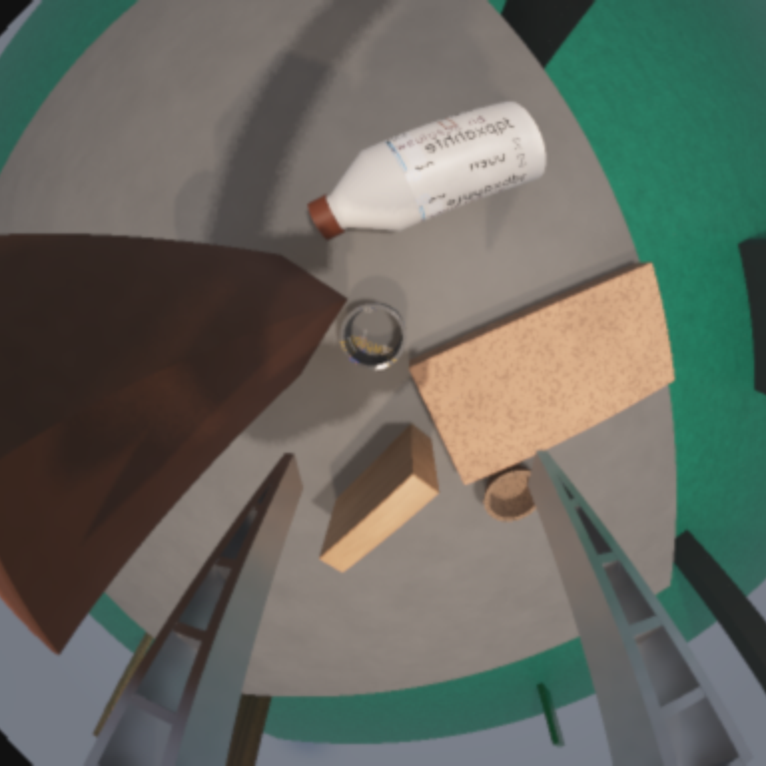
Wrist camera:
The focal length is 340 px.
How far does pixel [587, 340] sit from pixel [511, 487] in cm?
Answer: 15.2
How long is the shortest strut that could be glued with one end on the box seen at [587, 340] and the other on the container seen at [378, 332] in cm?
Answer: 1.1
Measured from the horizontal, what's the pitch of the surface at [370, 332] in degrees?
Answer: 0
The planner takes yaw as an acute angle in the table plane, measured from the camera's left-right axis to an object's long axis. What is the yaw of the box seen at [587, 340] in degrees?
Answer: 26
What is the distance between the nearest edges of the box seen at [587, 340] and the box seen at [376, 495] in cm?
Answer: 1.1
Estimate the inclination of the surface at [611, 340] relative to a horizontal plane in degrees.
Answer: 0
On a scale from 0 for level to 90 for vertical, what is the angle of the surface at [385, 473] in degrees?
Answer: 90
